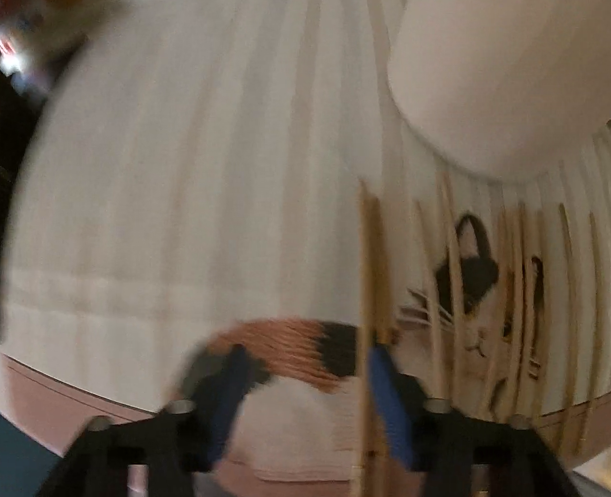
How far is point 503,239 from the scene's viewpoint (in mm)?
177

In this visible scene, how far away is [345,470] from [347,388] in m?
0.060

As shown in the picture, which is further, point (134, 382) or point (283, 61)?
point (283, 61)

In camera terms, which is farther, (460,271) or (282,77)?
(282,77)

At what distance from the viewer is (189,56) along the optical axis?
0.700 feet

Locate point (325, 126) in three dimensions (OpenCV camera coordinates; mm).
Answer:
(14, -86, 194)

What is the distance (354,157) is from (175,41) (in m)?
0.223

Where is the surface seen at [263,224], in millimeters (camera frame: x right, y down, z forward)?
(-26, -15, 181)

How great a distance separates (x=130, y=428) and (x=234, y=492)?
14.3 cm

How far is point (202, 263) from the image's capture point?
17.7 centimetres

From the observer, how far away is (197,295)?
0.173 meters

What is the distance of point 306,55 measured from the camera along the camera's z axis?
20.9 centimetres

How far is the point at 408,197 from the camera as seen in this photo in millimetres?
183

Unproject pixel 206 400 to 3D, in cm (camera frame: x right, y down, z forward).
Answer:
(-3.0, 4.4, 7.5)

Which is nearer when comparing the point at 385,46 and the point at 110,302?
the point at 110,302

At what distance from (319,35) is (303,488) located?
35.9 centimetres

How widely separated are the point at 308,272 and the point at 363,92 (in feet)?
0.469

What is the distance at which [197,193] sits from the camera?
7.33 inches

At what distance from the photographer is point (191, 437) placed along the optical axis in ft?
0.203

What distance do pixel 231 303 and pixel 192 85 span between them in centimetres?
18.2

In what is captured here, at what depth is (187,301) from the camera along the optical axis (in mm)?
172
